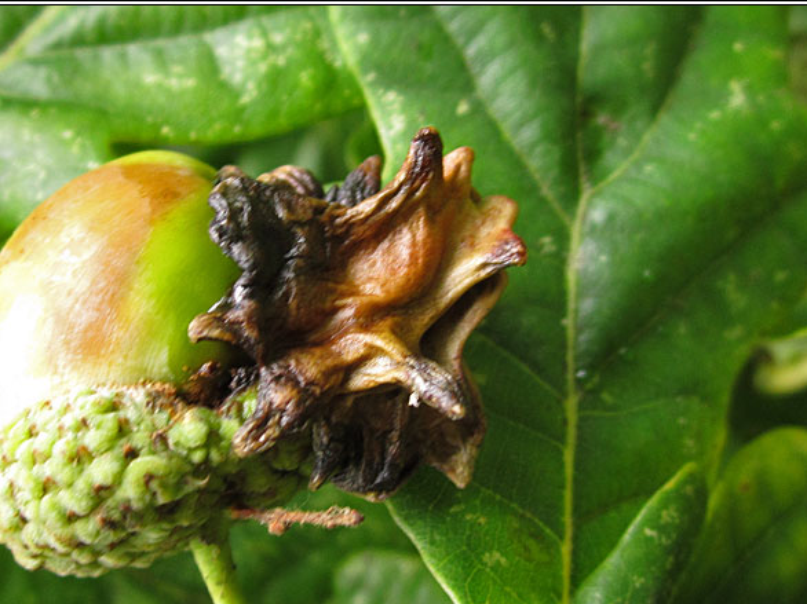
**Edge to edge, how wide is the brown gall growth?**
16mm

